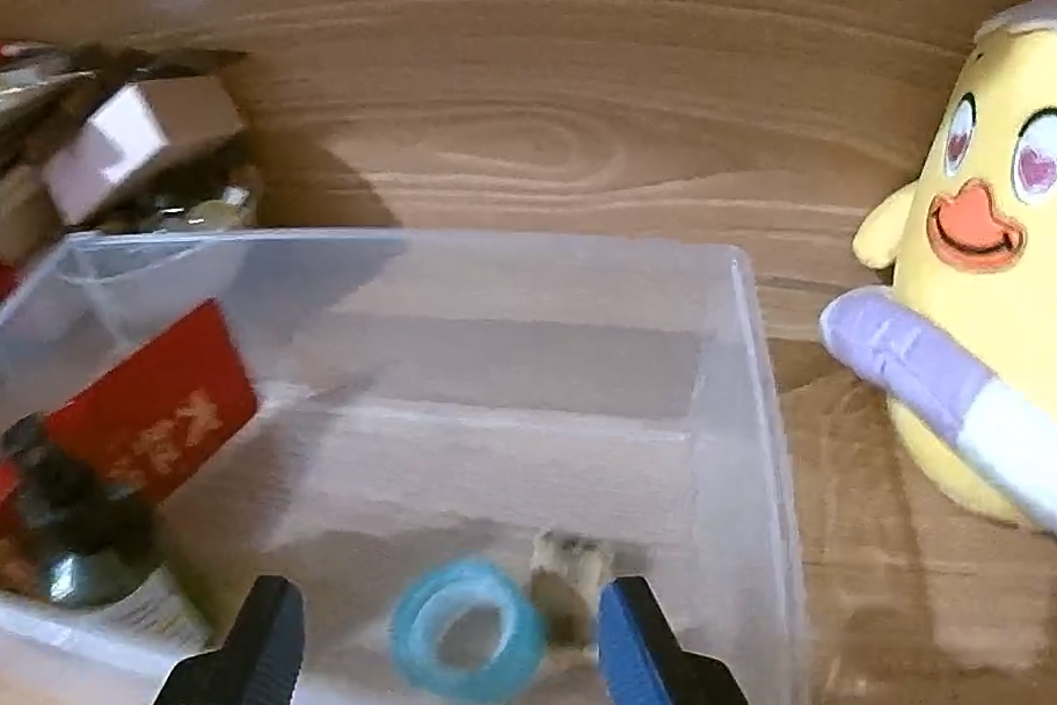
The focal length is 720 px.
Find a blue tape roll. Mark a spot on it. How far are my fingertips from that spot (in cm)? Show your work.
Where the fingertips would meet: pixel (451, 615), depth ~ 12.9 cm
Blue tape roll: pixel (454, 589), depth ~ 19.3 cm
Ahead = object depth - fingertip depth = 19.3 - 12.9 = 6.4 cm
Right of the fingertips ~ 0.2 cm
Down from the fingertips ~ 1.1 cm
Total distance = sqrt(ahead**2 + right**2 + down**2) = sqrt(6.4**2 + 0.2**2 + 1.1**2) = 6.5 cm
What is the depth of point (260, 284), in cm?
25.8
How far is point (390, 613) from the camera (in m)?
0.219
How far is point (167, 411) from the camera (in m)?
0.245
